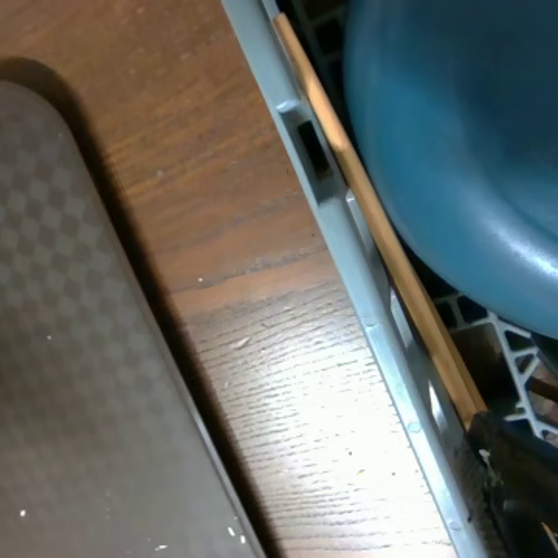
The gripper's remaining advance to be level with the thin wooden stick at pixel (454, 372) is 9 cm.
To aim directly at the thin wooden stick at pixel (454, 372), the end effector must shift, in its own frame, down.
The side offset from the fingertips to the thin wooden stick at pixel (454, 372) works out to 10 cm right.
